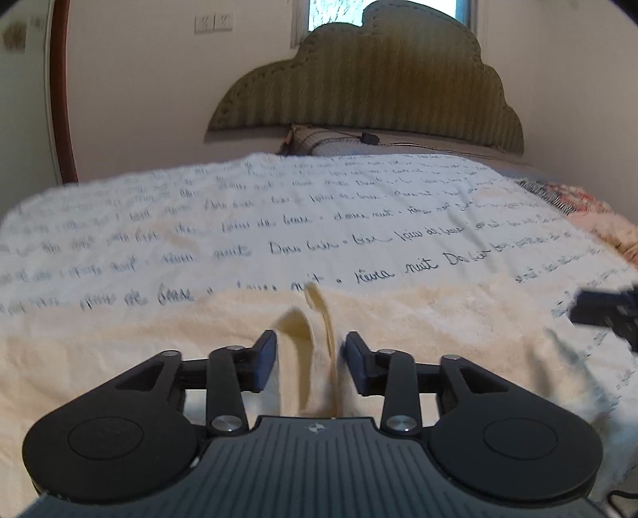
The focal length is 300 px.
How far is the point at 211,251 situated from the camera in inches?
12.95

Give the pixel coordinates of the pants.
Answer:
(309, 351)

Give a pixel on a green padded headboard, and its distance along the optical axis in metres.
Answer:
(371, 88), 1.273 metres

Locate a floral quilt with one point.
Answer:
(590, 207)

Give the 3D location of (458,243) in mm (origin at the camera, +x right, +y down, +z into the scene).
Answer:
(199, -33, 377)

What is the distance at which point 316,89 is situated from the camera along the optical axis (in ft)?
3.990

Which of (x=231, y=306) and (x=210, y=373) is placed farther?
(x=231, y=306)

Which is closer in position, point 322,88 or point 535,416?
point 535,416

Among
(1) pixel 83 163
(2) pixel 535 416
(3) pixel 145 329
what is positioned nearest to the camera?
(2) pixel 535 416

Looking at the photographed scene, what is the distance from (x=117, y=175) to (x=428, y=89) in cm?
168.1

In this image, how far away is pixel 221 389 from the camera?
0.244 feet

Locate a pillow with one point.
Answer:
(327,140)

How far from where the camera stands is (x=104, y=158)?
3.628 ft

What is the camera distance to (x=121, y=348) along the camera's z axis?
18.5 centimetres

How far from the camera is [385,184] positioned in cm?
54.3

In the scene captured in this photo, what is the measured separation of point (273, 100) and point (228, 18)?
0.483 m

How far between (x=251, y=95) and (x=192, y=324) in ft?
4.132

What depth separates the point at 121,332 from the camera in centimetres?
20.1

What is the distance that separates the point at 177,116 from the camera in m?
1.134

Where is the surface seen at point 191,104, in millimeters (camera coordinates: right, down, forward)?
(-558, -739, 1126)

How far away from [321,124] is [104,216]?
1.182 m
